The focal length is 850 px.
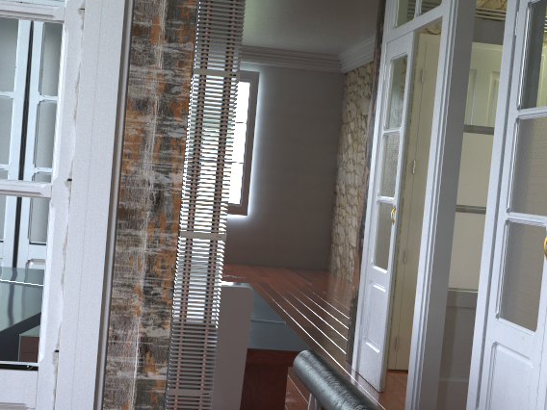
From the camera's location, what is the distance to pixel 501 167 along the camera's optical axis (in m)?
3.71

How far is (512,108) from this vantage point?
12.0 ft

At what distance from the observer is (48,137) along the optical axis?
209 centimetres

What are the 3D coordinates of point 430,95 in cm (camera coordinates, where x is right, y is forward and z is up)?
(106, 576, 73)

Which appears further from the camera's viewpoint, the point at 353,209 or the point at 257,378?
the point at 353,209

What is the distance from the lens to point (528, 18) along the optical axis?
3.61 m

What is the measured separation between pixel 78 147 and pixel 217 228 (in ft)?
1.29

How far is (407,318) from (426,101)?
1469 mm

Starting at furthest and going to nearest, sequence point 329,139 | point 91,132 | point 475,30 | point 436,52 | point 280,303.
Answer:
point 329,139 > point 280,303 > point 436,52 > point 475,30 > point 91,132

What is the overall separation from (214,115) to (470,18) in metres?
2.75

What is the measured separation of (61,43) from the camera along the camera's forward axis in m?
2.08

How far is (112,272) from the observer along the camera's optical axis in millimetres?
2123

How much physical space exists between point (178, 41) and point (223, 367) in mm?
1006

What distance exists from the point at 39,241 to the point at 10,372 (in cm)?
33

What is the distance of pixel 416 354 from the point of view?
4.54 meters

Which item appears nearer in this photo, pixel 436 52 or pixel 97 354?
pixel 97 354

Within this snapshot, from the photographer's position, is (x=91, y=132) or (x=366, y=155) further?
(x=366, y=155)

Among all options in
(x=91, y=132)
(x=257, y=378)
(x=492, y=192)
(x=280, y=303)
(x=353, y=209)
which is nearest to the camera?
(x=91, y=132)

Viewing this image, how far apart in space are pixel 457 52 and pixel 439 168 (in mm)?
611

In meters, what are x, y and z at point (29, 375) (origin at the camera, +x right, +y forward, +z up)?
(-0.60, 2.09, -0.42)

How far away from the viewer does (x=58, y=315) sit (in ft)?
6.88

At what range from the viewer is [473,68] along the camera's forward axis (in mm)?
4611

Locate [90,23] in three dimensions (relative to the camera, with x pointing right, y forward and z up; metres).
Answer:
(-0.44, 2.07, 0.44)
